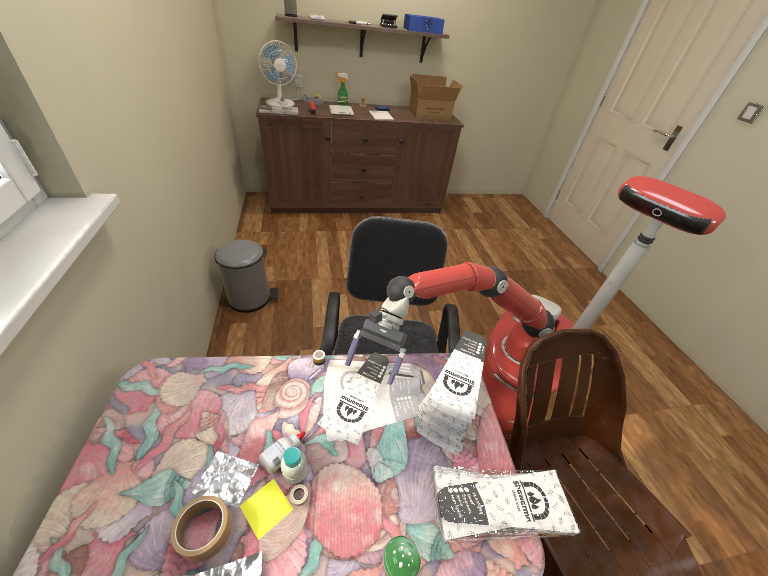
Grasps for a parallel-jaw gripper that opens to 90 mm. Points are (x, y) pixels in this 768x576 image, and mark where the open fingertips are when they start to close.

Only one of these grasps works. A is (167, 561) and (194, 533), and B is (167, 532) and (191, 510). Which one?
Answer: A

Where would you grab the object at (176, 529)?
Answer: [[174, 561], [192, 542]]

